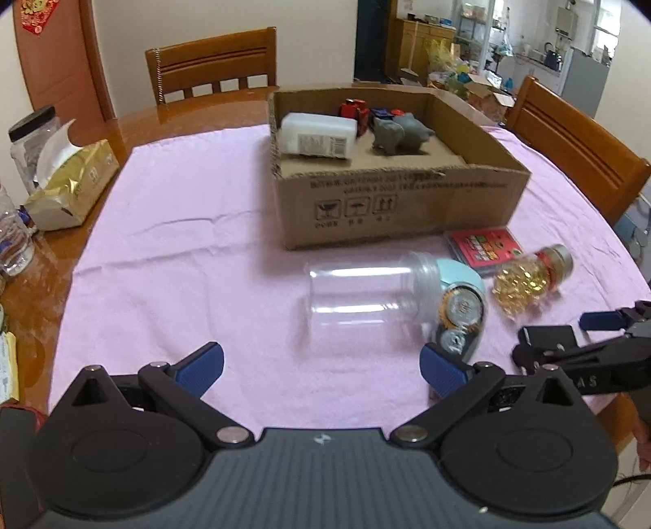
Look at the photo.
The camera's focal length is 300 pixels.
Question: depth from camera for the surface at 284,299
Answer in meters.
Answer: I'd say 0.232 meters.

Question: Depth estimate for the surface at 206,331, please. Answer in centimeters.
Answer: Maybe 21.1 centimeters.

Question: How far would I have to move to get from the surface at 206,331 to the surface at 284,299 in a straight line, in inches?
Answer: ~2.6 inches

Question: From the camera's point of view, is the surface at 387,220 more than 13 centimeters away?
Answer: Yes.

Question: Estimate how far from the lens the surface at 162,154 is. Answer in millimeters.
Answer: 382 millimeters from the camera.

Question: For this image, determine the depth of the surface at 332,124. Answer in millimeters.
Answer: Estimated at 307 millimeters.

